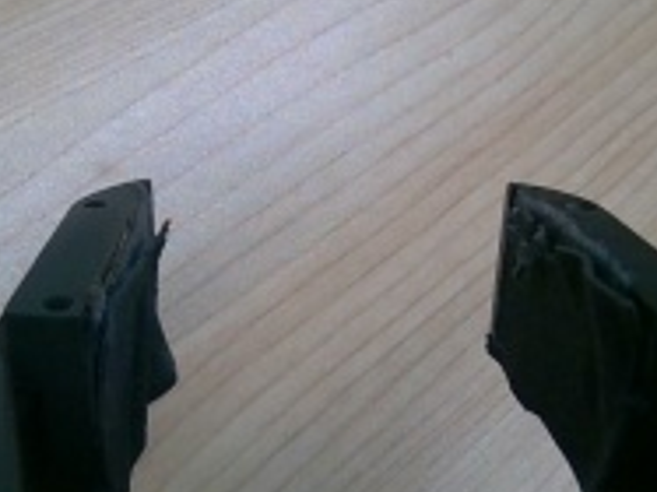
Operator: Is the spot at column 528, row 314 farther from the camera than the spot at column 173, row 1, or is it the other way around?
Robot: spot at column 173, row 1
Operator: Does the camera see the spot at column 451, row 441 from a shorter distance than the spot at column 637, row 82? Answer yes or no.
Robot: yes
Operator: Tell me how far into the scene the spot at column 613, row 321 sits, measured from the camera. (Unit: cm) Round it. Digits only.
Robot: 8
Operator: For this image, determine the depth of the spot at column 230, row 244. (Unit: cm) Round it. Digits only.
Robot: 14
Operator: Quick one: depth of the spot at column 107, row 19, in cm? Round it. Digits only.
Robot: 14
